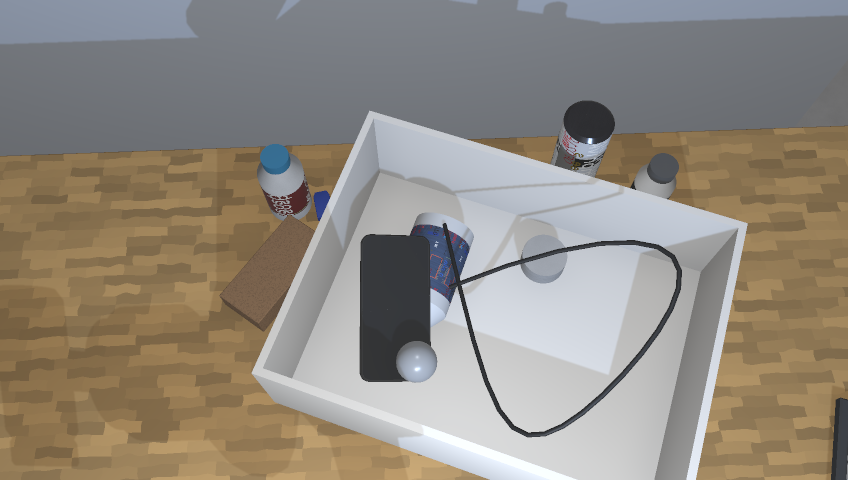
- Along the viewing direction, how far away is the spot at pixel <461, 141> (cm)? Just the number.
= 81.3
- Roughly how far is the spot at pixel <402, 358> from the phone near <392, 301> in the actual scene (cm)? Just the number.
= 6.5
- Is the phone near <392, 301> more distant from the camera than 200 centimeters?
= No.
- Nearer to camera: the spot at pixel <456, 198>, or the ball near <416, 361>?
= ball near <416, 361>
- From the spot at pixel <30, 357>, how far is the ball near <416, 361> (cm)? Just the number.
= 43.1
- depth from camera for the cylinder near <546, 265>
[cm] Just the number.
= 85.7
